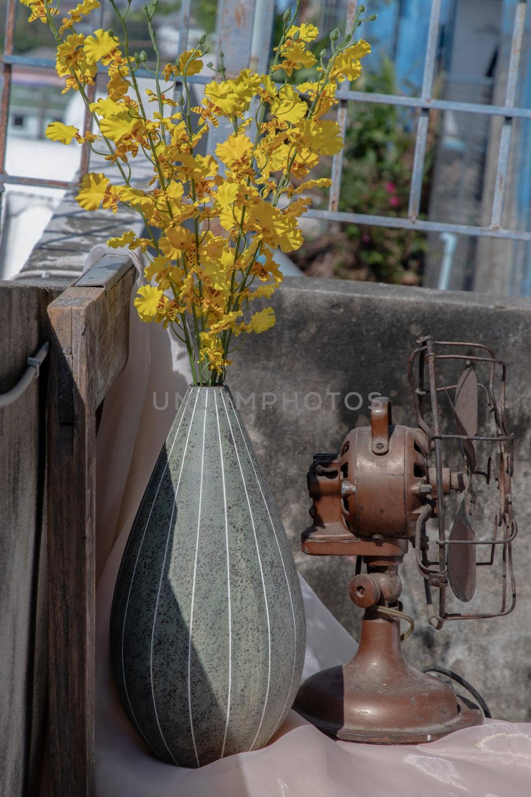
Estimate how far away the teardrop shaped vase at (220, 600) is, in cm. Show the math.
Opposite edges: (196, 385), (196, 768)
Real size: about 38.1 cm
Size in the image = 768 - 385 = 383 px
Focal length: about 2650 px
Depth = focal length * real size / size in the image = 2650 * 38.1 / 383 = 263.6 cm
